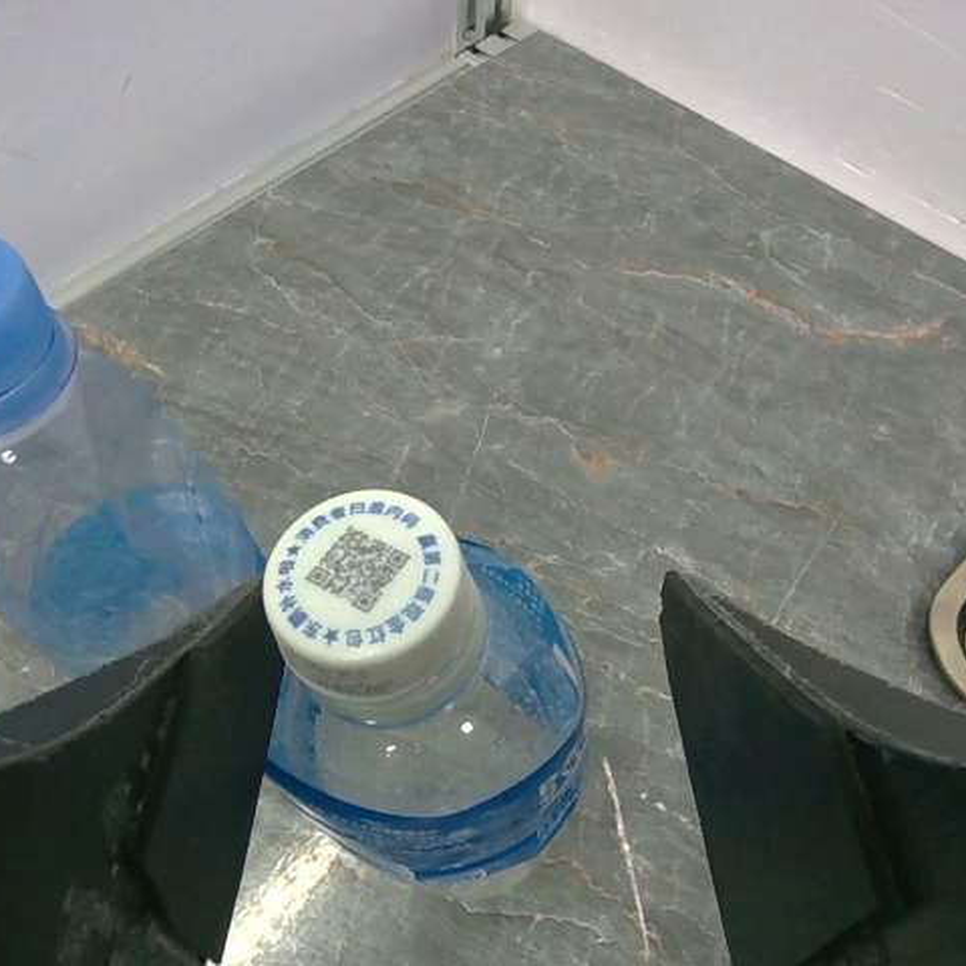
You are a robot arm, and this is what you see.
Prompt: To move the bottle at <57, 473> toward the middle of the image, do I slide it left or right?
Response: Right

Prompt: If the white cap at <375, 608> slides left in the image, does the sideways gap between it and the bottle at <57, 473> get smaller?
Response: Yes

